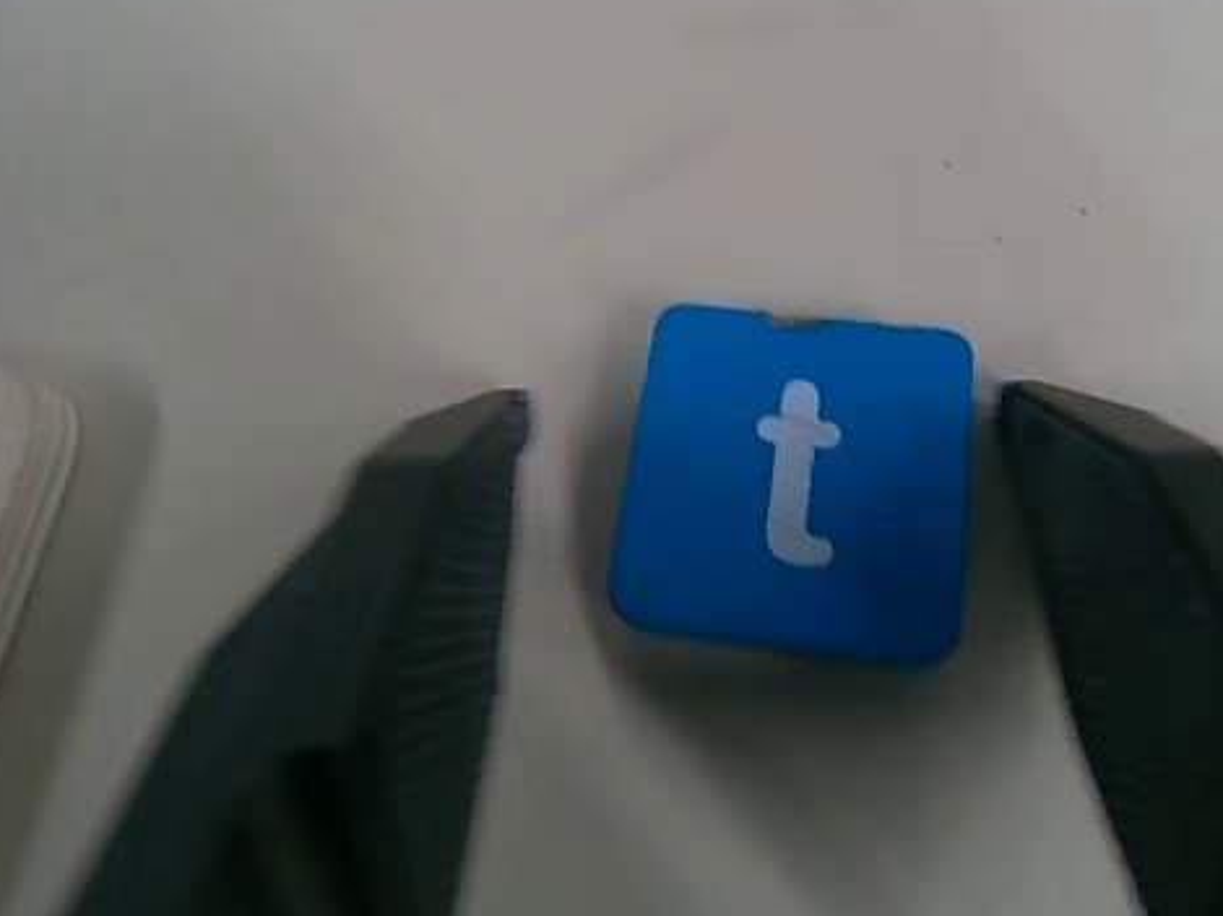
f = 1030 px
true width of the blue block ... 3 cm
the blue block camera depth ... 10 cm
